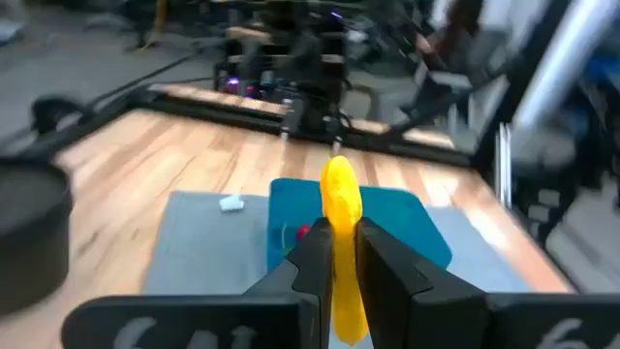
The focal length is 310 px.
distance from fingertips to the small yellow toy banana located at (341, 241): 0.9 cm.
